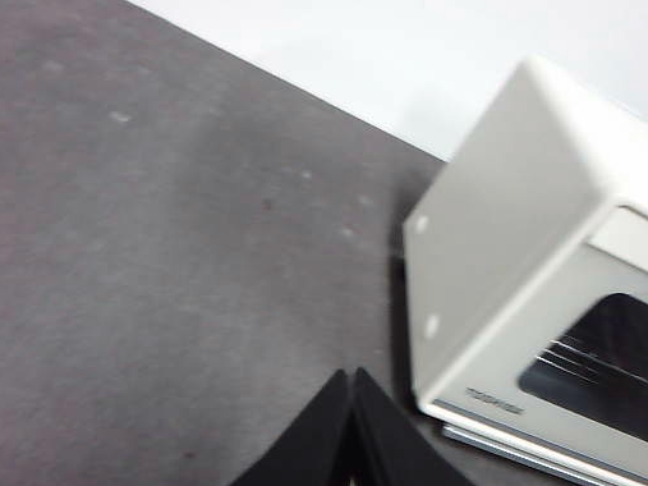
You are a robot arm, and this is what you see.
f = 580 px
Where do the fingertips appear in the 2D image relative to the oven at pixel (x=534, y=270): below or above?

The fingertips appear below the oven at pixel (x=534, y=270) in the 2D image.

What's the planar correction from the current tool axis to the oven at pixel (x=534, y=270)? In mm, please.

Aligning the claw with the oven at pixel (x=534, y=270) in the tool frame takes 93 mm to the right and 46 mm down.

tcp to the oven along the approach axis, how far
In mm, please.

Along where the gripper points, the separation between its tips and the oven is 171 mm.

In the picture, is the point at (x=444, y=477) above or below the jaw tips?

In the picture, the point at (x=444, y=477) is below the jaw tips.

